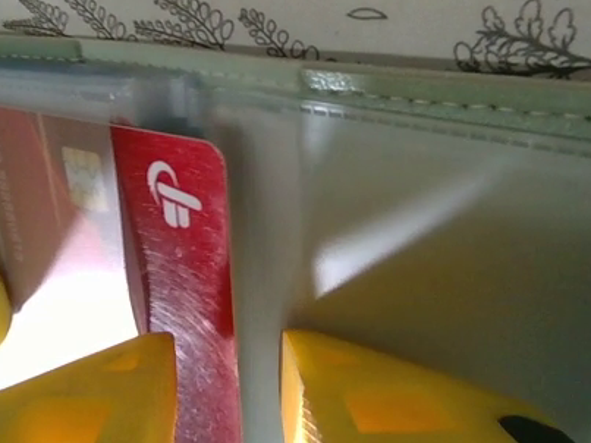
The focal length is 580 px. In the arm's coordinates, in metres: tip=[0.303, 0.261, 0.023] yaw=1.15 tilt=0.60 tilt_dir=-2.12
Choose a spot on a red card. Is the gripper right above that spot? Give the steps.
Red card: pixel (173, 229)
Where the gripper would land: (237, 348)
Error right in the picture ≈ -0.010 m
Error up in the picture ≈ 0.021 m
Picture right, in the arm's axes = (cos(yaw), sin(yaw)) = (cos(1.15), sin(1.15)) = (0.408, 0.913)
Picture up, in the arm's axes = (-sin(yaw), cos(yaw)) = (-0.913, 0.408)
Move = error right × picture right + error up × picture up = -0.010 × (0.408, 0.913) + 0.021 × (-0.913, 0.408) = (-0.023, -0.001) m
New position = tip + move = (0.303, 0.261) + (-0.023, -0.001) = (0.280, 0.260) m
Length of the move = √((-0.023)² + (-0.001)²) = 0.023 m
Lined up (within 0.02 m)? 0.023 ≥ 0.02, so no
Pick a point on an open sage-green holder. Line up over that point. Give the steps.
Open sage-green holder: pixel (511, 126)
Where the gripper would land: (237, 348)
Error right in the picture ≈ 0.034 m
Error up in the picture ≈ 0.044 m
Picture right, in the arm's axes = (cos(yaw), sin(yaw)) = (cos(1.15), sin(1.15)) = (0.408, 0.913)
Picture up, in the arm's axes = (-sin(yaw), cos(yaw)) = (-0.913, 0.408)
Move = error right × picture right + error up × picture up = 0.034 × (0.408, 0.913) + 0.044 × (-0.913, 0.408) = (-0.026, 0.049) m
New position = tip + move = (0.303, 0.261) + (-0.026, 0.049) = (0.277, 0.310) m
Length of the move = √((-0.026)² + 0.049²) = 0.055 m
Already lined up (within 0.02 m)? 0.055 ≥ 0.02, so no
